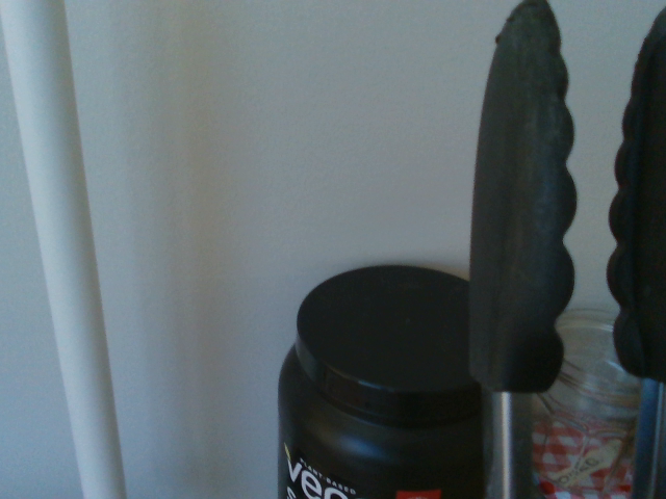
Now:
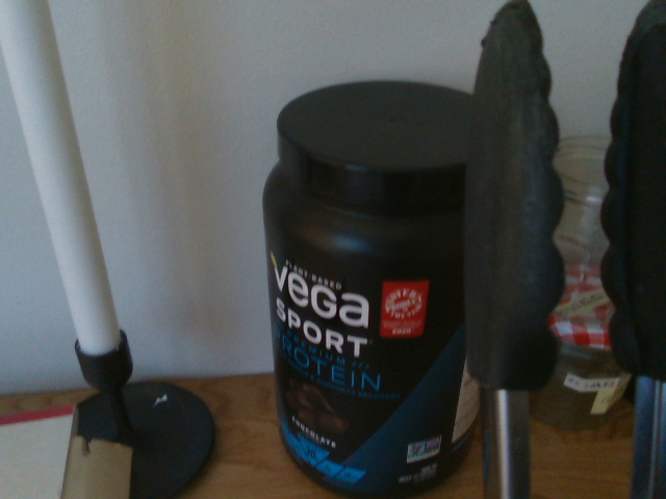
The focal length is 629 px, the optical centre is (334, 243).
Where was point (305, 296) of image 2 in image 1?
[318, 495]
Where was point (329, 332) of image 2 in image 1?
out of view
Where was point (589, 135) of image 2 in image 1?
[584, 303]
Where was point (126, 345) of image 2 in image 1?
out of view
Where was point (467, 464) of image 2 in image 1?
out of view
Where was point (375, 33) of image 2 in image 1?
[382, 220]
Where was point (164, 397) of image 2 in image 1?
out of view
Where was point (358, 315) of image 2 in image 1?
out of view
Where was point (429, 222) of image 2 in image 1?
[441, 431]
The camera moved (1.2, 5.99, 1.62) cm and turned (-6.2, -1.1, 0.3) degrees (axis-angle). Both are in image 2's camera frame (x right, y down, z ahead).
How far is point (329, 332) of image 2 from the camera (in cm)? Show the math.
Match in image 1: out of view, so can't triangulate
Depth ≈ 30.0 cm
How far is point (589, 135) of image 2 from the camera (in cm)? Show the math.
Match in image 1: (584, 303)
Lens distortion: small
Corrected for the turn = (584, 303) rotated by (6.2, 1.1, -0.3) degrees = (597, 234)
Parallax in y = 234 - 135 = 99 px
Pixels from centre = 234 - 243 = -9 px
Depth = (focal length · move down - pixels from centre · move ahead) / parallax = (629 · 5.99 - (-9) · 1.62) / 99 = (3767.71 - (-14.58)) / 99 = 3782.29 / 99 = 38.2 cm
